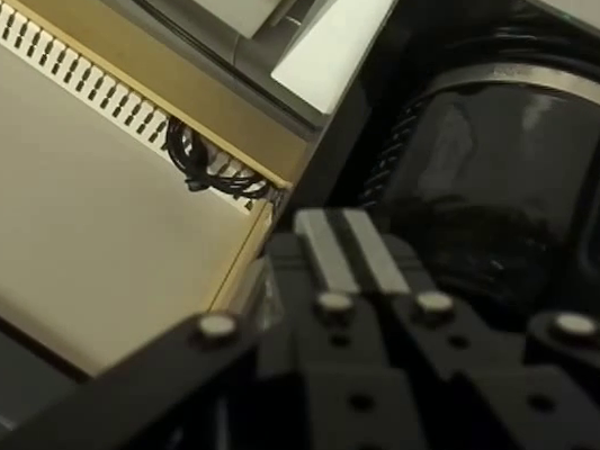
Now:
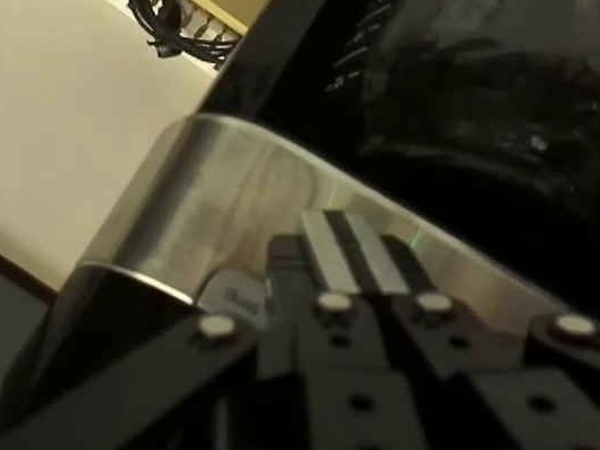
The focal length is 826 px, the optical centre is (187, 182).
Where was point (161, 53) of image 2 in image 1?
[192, 188]
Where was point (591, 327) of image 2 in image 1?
on the gripper
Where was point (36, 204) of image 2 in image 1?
[93, 316]
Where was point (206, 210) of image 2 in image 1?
hidden
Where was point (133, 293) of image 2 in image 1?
hidden
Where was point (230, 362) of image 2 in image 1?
on the gripper
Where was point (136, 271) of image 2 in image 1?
hidden
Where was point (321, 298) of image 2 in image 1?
on the gripper
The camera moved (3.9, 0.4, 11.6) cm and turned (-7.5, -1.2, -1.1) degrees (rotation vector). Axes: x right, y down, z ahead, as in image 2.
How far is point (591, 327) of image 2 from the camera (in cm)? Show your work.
In image 1: it moves with the camera, so can't triangulate
Estimated depth ≈ 12.0 cm
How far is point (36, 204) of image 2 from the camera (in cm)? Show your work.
In image 1: (93, 316)
Lens distortion: small
Without the rotation = (93, 316) rotated by (7.5, 1.2, 1.1) degrees = (110, 205)
Shift in x = 110 - 36 = 74 px
Pixels from centre = 110 - 187 = -77 px
Depth = (focal length * move right - pixels from centre * move ahead) / shift = (826 * 3.9 - (-77) * 11.6) / 74 = (3221.4 - (-893.2)) / 74 = 4114.6 / 74 = 55.6 cm
